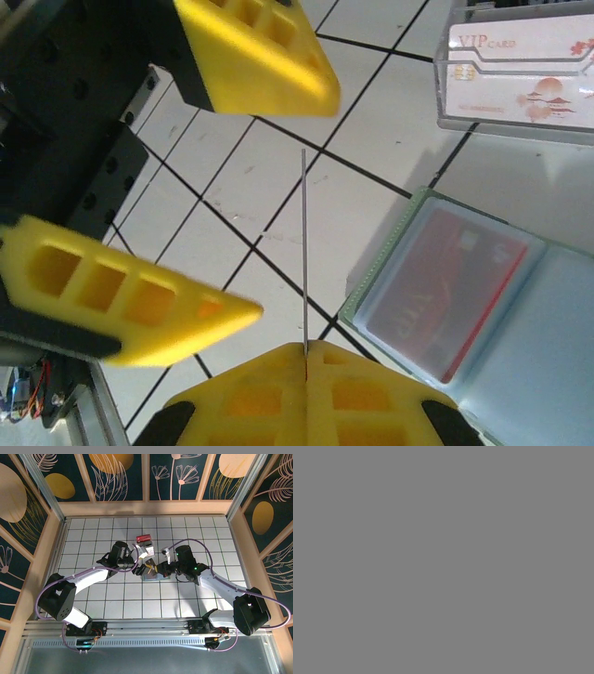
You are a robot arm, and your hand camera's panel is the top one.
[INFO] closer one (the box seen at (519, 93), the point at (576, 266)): point at (576, 266)
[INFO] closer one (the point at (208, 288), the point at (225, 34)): point at (208, 288)
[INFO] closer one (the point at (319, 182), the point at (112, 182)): point at (112, 182)
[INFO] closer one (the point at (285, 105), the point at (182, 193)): point at (285, 105)
